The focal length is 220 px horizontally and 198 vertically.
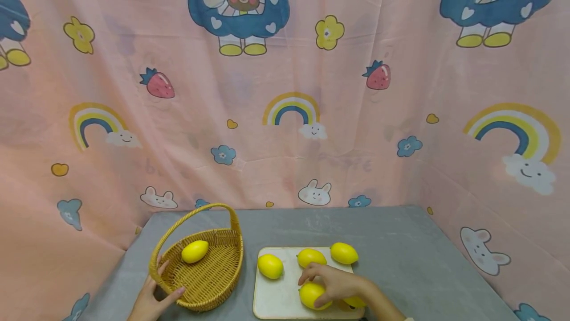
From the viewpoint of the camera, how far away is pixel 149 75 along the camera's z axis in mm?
565

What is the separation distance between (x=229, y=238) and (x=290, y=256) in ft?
0.645

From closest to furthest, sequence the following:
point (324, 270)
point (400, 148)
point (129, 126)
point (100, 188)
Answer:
point (324, 270)
point (100, 188)
point (129, 126)
point (400, 148)

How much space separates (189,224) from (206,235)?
0.478ft

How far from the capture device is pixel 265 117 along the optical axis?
0.667m

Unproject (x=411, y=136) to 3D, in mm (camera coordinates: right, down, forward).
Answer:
(428, -85, 688)

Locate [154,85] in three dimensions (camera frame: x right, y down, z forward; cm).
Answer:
(-32.9, -22.3, 57.8)

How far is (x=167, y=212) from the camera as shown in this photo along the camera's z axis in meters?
0.803

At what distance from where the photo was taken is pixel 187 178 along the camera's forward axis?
0.730 metres

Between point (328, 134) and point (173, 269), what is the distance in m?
0.630

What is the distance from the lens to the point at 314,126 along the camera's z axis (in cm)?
67.9

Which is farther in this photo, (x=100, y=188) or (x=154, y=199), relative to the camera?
(x=154, y=199)

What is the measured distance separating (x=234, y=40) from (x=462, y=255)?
0.905m

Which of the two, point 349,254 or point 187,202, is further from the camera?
point 187,202

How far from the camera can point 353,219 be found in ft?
2.470

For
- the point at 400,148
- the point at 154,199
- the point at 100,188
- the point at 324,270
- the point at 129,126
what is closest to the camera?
the point at 324,270

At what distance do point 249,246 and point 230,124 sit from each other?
1.376ft

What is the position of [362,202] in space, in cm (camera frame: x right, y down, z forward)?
(31.6, 17.1, 79.6)

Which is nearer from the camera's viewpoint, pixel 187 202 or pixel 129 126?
pixel 129 126

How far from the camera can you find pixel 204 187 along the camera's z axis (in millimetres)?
757

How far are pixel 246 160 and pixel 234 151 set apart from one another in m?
0.056

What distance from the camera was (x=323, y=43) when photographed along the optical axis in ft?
1.845

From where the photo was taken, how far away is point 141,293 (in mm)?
478
